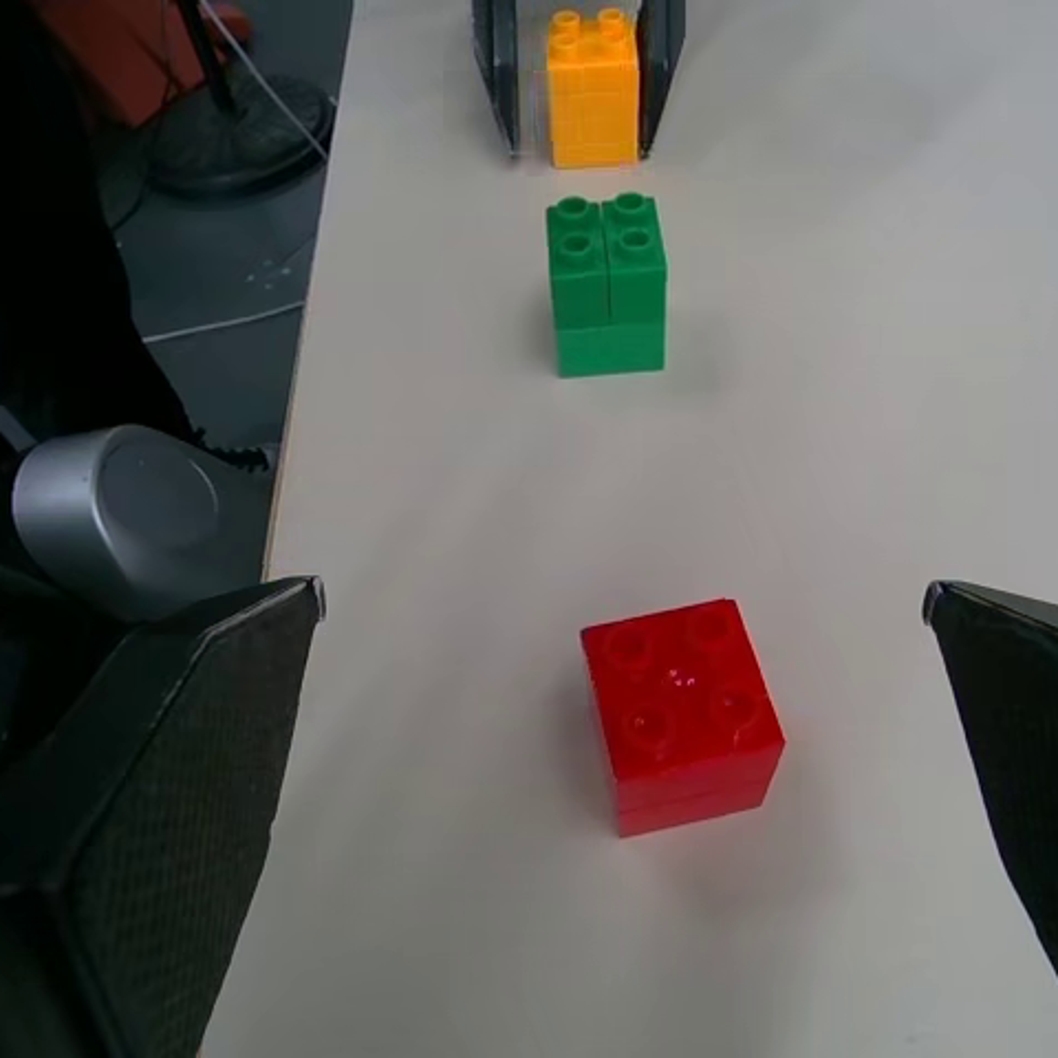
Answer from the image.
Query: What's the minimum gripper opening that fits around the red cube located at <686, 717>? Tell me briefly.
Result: Just about 1.2 in.
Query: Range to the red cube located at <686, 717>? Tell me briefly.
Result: Around 5.8 in.
